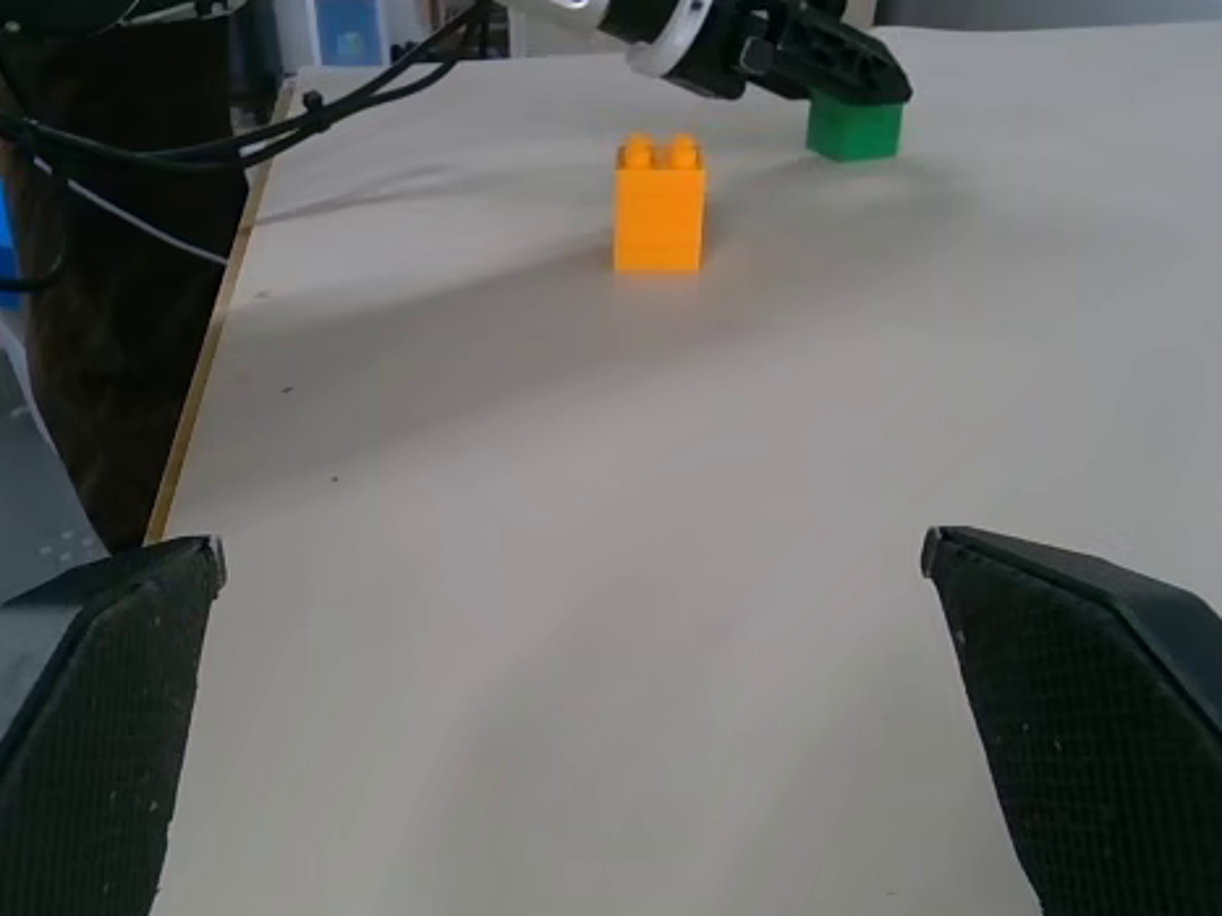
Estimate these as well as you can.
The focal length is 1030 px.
I'm curious how long the orange cube at 660,181 is. Report lengths in m. Number only. -> 0.043
Compute the depth of the orange cube at 660,181 in camera coordinates. Report lengths in m. Number only. -> 0.354
Could you estimate how far the green cube at 846,132 is from the camera? Report lengths in m. Number only. -> 0.463
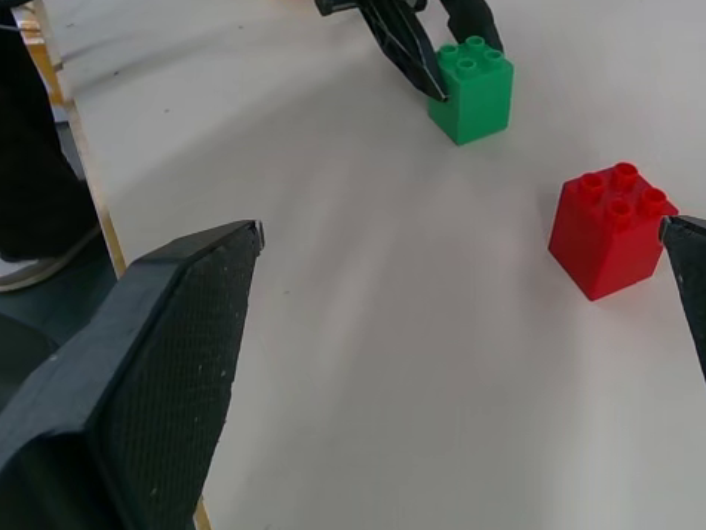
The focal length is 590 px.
Compute the depth of the green cube at 478,72 in camera coordinates. Report lengths in m. Number only. -> 0.282
Could you estimate how far the red cube at 610,214 is from the camera? Report lengths in m. Number only. -> 0.206
